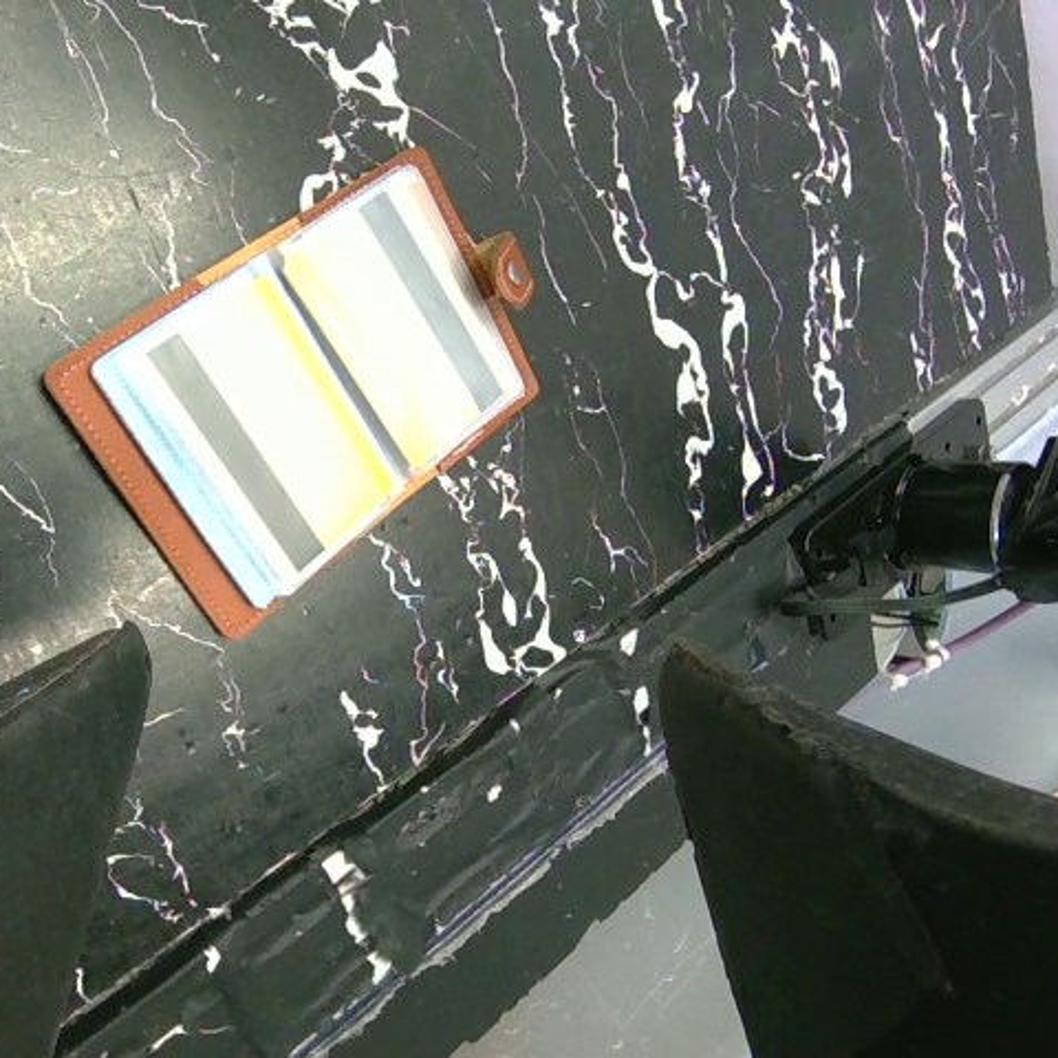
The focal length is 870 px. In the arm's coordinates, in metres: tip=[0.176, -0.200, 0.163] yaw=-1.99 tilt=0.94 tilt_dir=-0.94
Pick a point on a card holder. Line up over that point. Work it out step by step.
Card holder: at (497, 263)
Going straight down, the gripper lands at: (139, 557)
Offset right in the picture ≈ 0.119 m
Offset up in the picture ≈ 0.099 m
Picture right, in the arm's axes = (cos(yaw), sin(yaw)) = (cos(-1.99), sin(-1.99)) = (-0.407, -0.913)
Picture up, in the arm's axes = (-sin(yaw), cos(yaw)) = (0.913, -0.407)
Move = offset right × picture right + offset up × picture up = 0.119 × (-0.407, -0.913) + 0.099 × (0.913, -0.407) = (0.042, -0.149) m
New position = tip + move = (0.176, -0.200) + (0.042, -0.149) = (0.218, -0.349) m
Distance to move = √(0.042² + (-0.149)²) = 0.155 m
Already lined up (within 0.02 m)? 0.155 ≥ 0.02, so no
